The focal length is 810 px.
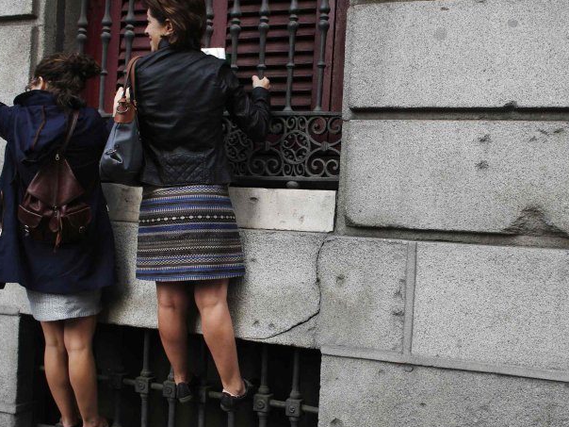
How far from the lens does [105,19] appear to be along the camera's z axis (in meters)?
4.72

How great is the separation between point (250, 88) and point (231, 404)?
1.69 metres

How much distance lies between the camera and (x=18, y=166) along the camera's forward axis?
4.19 m

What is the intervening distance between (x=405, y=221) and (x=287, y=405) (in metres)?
1.15

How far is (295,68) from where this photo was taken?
177 inches

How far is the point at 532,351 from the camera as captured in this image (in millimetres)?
3427

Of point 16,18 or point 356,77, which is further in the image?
point 16,18

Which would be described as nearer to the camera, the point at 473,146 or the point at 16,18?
the point at 473,146

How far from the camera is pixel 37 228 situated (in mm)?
4072

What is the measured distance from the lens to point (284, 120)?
4242 mm

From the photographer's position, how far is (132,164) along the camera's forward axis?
386 centimetres

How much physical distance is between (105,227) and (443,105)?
187 cm

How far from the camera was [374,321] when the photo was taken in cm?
373

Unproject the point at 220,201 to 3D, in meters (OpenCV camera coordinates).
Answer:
(-0.30, -0.06, 3.97)

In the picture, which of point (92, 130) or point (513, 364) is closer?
point (513, 364)

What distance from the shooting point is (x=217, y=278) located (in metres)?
3.95

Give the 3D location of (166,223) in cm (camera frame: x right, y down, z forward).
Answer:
(-56, 5, 391)

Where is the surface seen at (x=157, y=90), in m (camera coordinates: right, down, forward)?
(-0.59, -0.57, 3.91)

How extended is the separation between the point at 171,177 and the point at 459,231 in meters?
1.38

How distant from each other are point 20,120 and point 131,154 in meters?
0.62

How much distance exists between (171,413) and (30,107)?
5.68 feet
